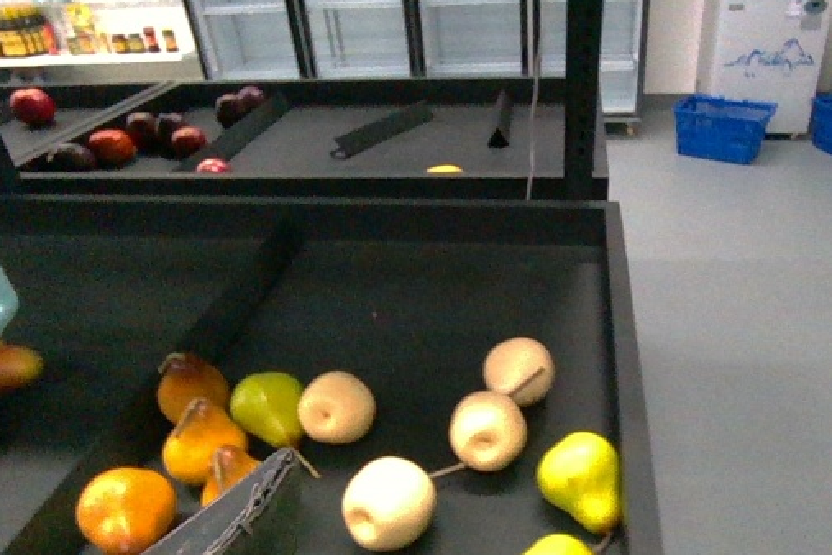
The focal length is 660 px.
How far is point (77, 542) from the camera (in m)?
0.578
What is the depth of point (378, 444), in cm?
69.2
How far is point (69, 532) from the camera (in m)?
0.572
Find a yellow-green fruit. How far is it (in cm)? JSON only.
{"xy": [576, 472], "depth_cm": 57.7}
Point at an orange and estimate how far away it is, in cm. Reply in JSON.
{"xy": [128, 504], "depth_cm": 55.3}
